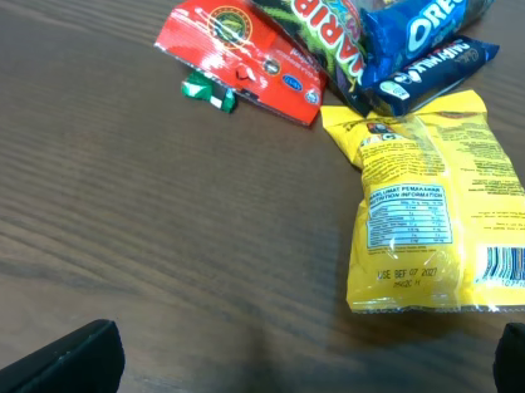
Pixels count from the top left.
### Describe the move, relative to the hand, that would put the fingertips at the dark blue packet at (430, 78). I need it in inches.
right: 3.4 inches, up: 0.9 inches, forward: 8.8 inches

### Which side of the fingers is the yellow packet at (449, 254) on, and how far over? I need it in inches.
right: 2.7 inches

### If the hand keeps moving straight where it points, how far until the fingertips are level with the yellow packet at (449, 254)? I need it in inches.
about 3.6 inches

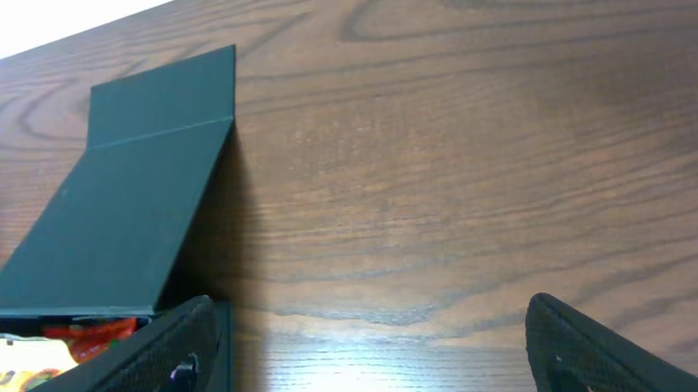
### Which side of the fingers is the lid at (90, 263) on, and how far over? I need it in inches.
left: 8.8 inches

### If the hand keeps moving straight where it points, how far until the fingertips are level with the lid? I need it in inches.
about 6.9 inches

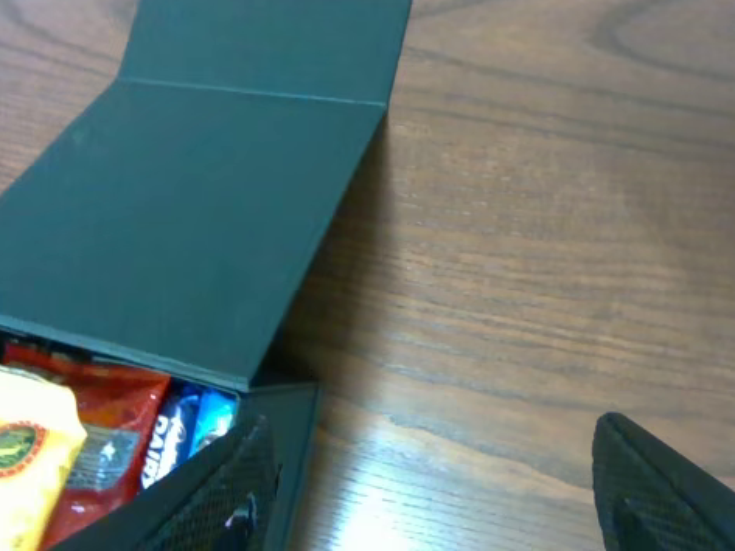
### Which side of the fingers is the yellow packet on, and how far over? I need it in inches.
left: 7.5 inches

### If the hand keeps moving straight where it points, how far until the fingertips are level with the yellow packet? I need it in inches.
about 4.1 inches

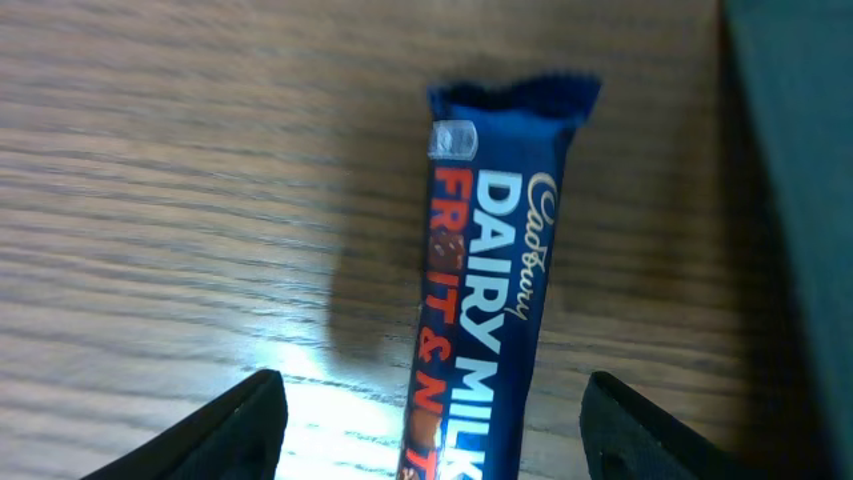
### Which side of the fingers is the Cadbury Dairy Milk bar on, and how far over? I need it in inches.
right: 0.7 inches

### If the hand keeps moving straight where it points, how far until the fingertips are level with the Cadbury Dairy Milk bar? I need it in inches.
about 0.9 inches

